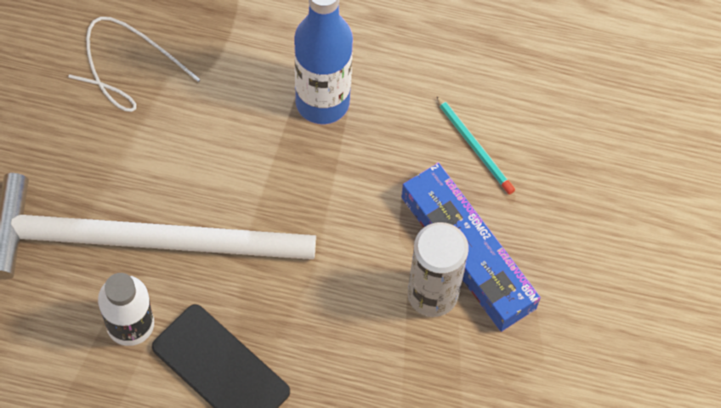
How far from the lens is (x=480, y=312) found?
1.804 m

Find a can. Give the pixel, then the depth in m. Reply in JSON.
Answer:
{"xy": [437, 269], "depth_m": 1.680}

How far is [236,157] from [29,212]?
0.228 m

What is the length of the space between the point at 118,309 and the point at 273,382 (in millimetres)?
177

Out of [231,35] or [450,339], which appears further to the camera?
[231,35]

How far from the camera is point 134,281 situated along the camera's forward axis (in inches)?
67.66

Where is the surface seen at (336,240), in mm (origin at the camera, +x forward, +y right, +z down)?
(1833, -26, 38)

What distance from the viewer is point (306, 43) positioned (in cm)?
175.0

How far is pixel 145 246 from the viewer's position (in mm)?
1809

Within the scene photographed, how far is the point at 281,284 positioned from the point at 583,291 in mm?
317

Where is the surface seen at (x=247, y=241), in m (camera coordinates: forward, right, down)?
(1.802, -0.117, 0.039)

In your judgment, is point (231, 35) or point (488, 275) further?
point (231, 35)

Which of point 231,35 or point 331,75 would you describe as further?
point 231,35

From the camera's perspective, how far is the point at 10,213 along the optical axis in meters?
1.807

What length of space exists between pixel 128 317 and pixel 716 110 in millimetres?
685

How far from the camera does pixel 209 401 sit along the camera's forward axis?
68.91 inches

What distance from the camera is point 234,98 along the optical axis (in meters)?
1.897

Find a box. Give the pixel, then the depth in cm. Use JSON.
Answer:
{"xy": [485, 252], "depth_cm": 179.2}

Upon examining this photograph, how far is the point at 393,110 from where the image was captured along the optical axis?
6.222ft
